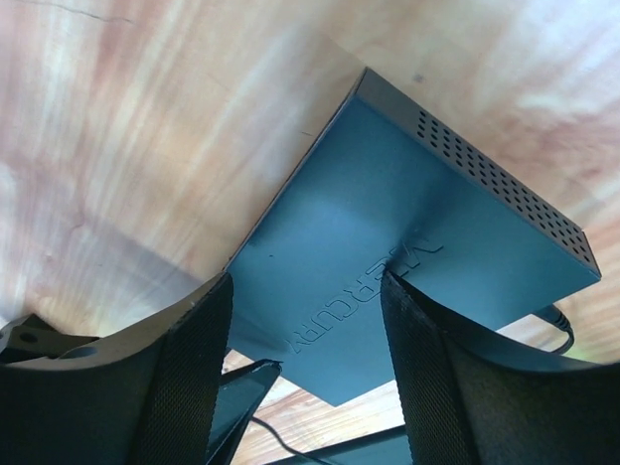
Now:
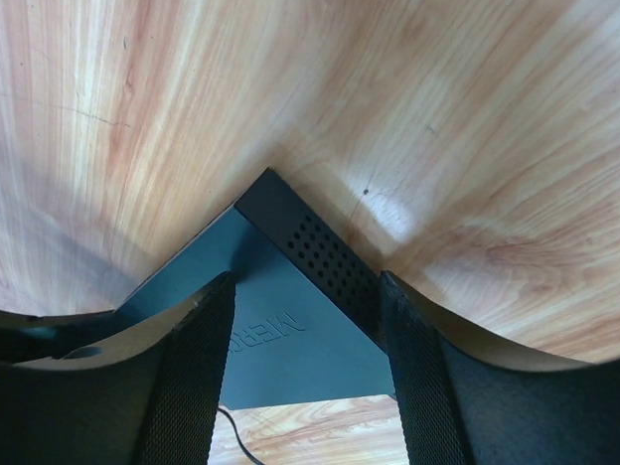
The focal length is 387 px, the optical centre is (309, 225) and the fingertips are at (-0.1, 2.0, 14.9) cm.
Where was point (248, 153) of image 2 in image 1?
[283, 43]
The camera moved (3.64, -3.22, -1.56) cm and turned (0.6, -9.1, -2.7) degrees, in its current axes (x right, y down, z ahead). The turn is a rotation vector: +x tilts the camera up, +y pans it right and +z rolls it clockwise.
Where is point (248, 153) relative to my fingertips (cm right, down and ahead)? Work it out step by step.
In image 1: (283, 43)
Lens distortion: small
Corrected for the turn = (283, 43) rotated by (-0.6, 9.1, 2.7) degrees = (353, 48)
Parallax in x = 353 - 248 = 105 px
Pixels from centre = 353 - 309 = 44 px
Depth = (focal length · move right - pixels from centre · move ahead) / parallax = (387 · 3.64 - 44 · (-1.56)) / 105 = (1408.68 - (-68.64)) / 105 = 1477.32 / 105 = 14.1 cm
Right of the camera = (x - centre x) · depth / focal length = (248 - 309) · 14.1 / 387 = -2.2 cm
Down from the camera = (y - centre y) · depth / focal length = (153 - 225) · 14.1 / 387 = -2.6 cm
Offset = (right, down, depth) - fingertips = (-2.2, -2.6, 14.1) - (-0.1, 2.0, 14.9) = (-2.1, -4.6, -0.8) cm
Between the fingers? no
